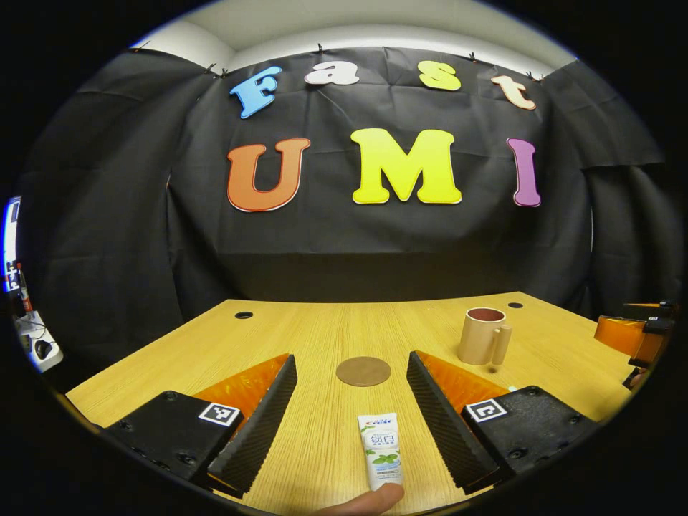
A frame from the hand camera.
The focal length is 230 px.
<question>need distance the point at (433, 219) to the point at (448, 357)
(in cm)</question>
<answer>around 44.6cm</answer>
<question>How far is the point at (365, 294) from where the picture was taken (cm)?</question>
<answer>around 68.2cm</answer>
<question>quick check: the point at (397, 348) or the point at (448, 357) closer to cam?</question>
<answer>the point at (448, 357)</answer>
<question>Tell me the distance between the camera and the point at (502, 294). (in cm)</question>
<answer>around 65.2cm</answer>
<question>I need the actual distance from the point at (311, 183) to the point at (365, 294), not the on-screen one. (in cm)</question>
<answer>around 41.7cm</answer>
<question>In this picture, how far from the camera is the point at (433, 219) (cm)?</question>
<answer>around 63.4cm</answer>
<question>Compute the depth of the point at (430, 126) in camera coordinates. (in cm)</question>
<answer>around 61.1cm</answer>
